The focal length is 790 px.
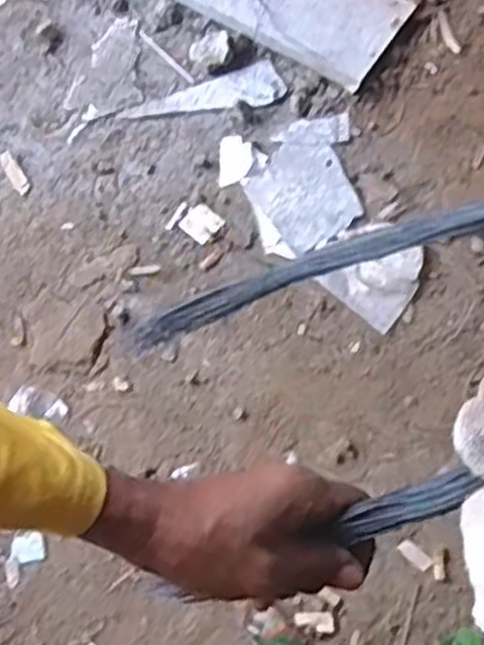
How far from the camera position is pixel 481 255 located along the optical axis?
0.900 meters

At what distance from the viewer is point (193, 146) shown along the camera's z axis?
3.157 ft

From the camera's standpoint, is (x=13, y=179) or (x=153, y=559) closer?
(x=153, y=559)

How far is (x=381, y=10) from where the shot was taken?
1008 millimetres

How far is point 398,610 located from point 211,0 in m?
0.773

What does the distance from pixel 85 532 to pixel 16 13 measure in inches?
34.29

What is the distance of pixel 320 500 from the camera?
0.431 m

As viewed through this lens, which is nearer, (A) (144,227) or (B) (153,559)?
(B) (153,559)

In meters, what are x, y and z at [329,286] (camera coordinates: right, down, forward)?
(0.098, -0.041, 0.882)

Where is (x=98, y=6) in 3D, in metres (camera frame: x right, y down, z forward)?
(-0.194, -0.427, 1.049)

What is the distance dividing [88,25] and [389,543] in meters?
0.749

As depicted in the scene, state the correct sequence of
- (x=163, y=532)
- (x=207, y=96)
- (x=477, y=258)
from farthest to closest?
(x=207, y=96) > (x=477, y=258) > (x=163, y=532)

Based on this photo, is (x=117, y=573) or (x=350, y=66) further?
(x=350, y=66)

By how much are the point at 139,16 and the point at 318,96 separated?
0.880ft

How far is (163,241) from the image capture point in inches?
35.92

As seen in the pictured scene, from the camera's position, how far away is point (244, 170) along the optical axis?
3.108ft

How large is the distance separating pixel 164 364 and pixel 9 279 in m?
0.209

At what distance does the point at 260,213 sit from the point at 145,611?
1.458 ft

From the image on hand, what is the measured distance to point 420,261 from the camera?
34.82 inches

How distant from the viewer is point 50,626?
0.757 m

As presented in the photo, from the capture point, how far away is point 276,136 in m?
0.967

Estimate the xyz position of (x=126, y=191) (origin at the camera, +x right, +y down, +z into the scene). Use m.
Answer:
(-0.137, -0.156, 0.937)

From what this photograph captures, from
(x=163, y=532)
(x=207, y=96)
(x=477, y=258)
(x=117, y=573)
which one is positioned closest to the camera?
(x=163, y=532)
